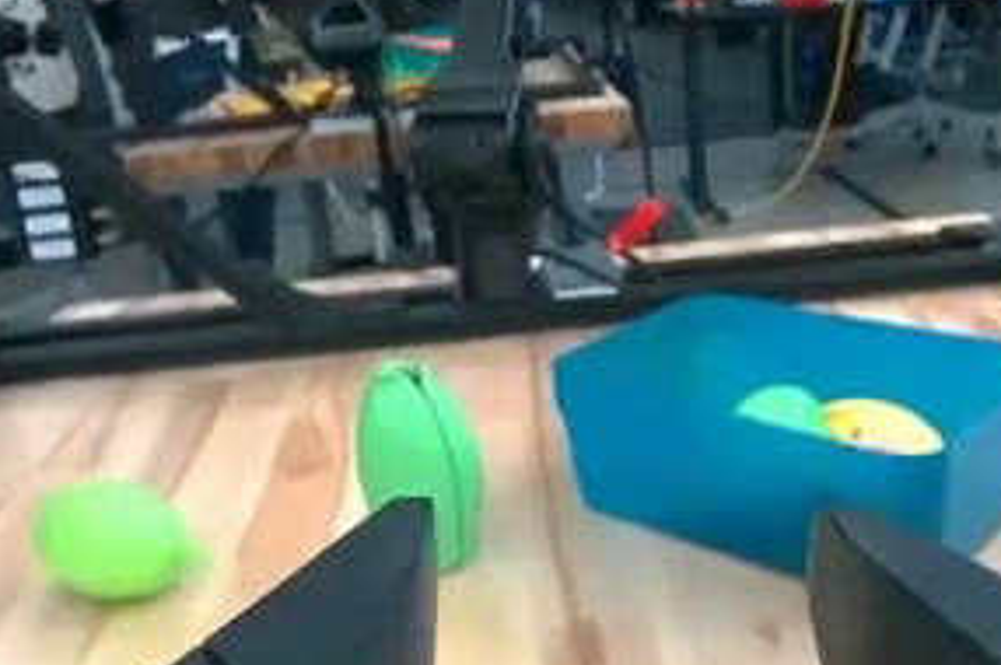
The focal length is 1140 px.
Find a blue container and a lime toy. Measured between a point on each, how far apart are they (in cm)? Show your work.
Blue container: at (726, 481), depth ≈ 45.5 cm
Lime toy: at (117, 547), depth ≈ 46.3 cm
Gap in the image plane ≈ 24.8 cm
Depth gap = 46.3 − 45.5 = 0.8 cm
Distance = √(gap in the image plane² + depth gap²) = √(24.8² + 0.8²) = 24.8 cm
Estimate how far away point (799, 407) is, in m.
0.492
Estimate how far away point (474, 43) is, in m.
0.720
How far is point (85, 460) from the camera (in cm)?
62.6
